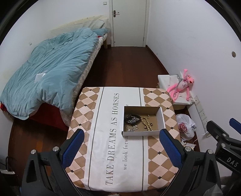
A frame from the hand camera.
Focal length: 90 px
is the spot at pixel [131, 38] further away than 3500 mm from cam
no

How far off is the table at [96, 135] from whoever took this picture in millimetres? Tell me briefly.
About 397 mm.

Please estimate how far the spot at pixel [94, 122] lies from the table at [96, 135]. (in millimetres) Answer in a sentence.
The distance is about 68 mm.

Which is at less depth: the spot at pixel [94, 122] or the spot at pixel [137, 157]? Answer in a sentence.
It looks like the spot at pixel [137, 157] is nearer.

